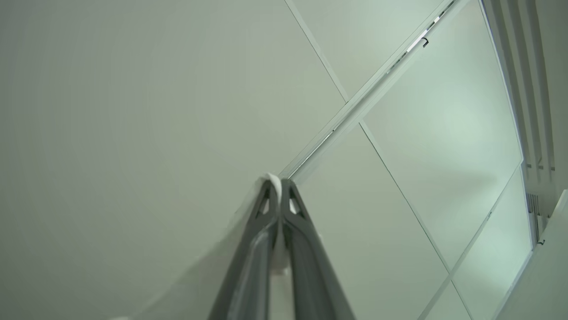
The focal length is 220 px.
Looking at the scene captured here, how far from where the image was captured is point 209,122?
386 mm

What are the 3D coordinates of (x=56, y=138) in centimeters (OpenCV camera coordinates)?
(-39.1, -5.4, 34.6)

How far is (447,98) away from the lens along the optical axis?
616 millimetres

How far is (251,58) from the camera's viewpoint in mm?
398

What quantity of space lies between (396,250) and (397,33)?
59.3cm

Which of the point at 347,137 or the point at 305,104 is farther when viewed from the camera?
the point at 347,137

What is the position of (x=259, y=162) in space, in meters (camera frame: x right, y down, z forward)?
(-0.052, -0.013, 0.425)

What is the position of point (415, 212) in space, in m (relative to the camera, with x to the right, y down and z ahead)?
(0.365, 0.121, 0.606)

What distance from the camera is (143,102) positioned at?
0.36 m

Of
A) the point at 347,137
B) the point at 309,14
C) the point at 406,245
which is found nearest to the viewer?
the point at 309,14

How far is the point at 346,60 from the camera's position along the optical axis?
49.9cm

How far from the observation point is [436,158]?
605 millimetres

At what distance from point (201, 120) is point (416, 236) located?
2.120 ft

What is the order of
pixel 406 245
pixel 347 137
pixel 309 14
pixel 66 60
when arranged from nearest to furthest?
1. pixel 66 60
2. pixel 309 14
3. pixel 347 137
4. pixel 406 245

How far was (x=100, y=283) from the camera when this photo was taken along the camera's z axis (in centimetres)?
38.3

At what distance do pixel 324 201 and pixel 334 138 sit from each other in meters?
0.15

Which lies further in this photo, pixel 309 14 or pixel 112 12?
pixel 309 14

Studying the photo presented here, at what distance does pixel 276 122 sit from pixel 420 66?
490mm

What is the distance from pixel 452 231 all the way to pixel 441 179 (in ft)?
0.68

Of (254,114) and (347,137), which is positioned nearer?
(254,114)

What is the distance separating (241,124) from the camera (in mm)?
405

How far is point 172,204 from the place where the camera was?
0.39 metres

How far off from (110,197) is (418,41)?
2.709 ft
